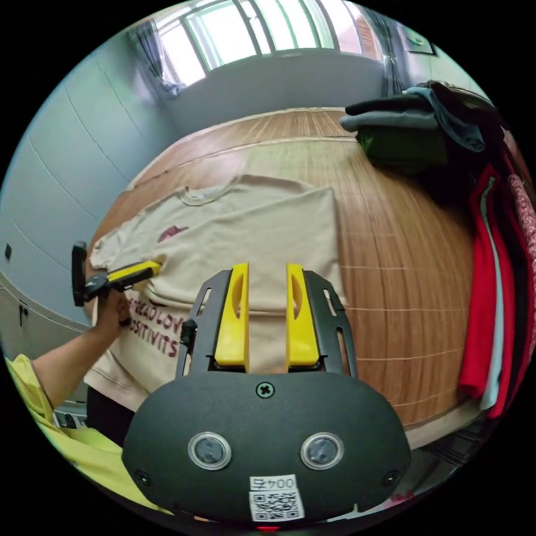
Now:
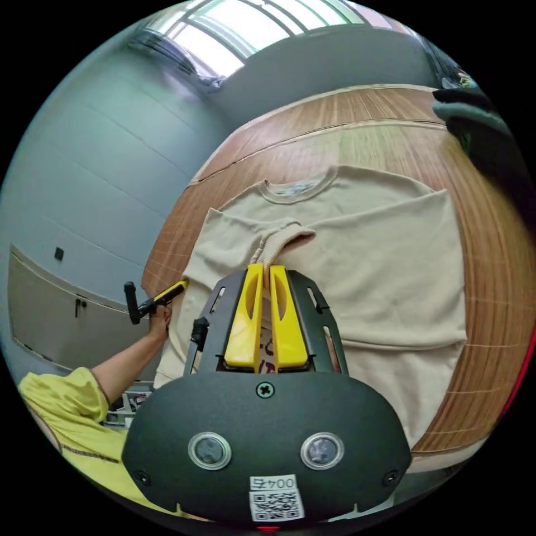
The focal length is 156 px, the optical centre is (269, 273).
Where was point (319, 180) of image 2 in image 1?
[224, 185]
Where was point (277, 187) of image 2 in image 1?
[194, 192]
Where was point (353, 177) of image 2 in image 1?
[252, 182]
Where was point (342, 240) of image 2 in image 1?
[229, 230]
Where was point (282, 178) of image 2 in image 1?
[200, 185]
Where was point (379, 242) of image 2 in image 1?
[257, 229]
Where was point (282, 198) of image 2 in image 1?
[195, 201]
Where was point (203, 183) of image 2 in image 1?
[137, 189]
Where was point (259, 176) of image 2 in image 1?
[181, 184]
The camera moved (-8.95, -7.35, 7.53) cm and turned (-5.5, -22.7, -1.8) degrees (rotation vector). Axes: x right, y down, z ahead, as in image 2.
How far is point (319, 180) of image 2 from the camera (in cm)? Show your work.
Match in image 1: (224, 185)
Lens distortion: too large to triangulate
Estimated depth ≈ 35.8 cm
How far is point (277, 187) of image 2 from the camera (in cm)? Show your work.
Match in image 1: (194, 192)
Lens distortion: too large to triangulate
Estimated depth ≈ 44.1 cm
